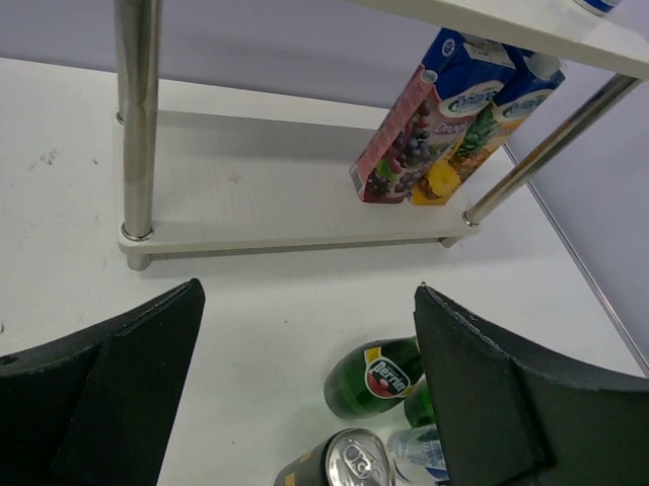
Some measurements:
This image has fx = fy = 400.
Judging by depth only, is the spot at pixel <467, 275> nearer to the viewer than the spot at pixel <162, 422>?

Nope.

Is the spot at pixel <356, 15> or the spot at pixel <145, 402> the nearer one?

The spot at pixel <145, 402> is in front.

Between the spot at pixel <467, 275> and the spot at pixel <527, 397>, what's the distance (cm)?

Estimated: 59.6 cm.

